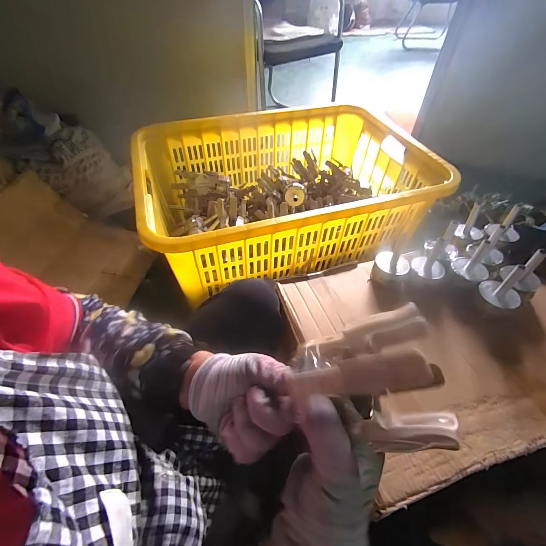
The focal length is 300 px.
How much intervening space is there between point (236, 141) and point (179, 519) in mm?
994

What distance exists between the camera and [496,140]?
170.5 cm

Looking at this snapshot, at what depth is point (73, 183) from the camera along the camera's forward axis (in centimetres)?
109.1

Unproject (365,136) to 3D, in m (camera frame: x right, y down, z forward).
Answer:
(0.330, -0.484, 1.051)

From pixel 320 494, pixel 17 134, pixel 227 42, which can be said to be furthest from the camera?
pixel 227 42

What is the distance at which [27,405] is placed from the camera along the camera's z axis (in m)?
0.20

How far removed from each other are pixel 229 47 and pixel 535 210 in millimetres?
1541

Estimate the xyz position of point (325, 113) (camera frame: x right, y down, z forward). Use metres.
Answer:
(0.187, -0.572, 1.060)

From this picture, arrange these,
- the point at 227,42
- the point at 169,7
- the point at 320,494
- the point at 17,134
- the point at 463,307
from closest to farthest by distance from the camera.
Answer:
the point at 320,494 < the point at 463,307 < the point at 17,134 < the point at 169,7 < the point at 227,42

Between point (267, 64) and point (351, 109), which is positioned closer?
point (351, 109)

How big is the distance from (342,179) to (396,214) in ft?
1.17

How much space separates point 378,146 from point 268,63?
0.68 metres

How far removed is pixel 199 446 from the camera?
0.43 meters

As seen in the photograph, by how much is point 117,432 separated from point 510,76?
2.16 meters

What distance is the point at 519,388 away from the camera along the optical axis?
43.8 cm

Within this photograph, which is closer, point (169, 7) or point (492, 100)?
point (169, 7)

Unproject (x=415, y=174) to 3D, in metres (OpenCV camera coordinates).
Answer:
(0.427, -0.296, 0.885)

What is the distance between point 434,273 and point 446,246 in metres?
0.09

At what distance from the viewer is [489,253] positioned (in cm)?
56.0

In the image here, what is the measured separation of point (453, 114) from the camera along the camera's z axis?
174.8 centimetres

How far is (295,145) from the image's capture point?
109.3 centimetres

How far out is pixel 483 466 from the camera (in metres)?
0.36

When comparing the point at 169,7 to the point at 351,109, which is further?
the point at 169,7
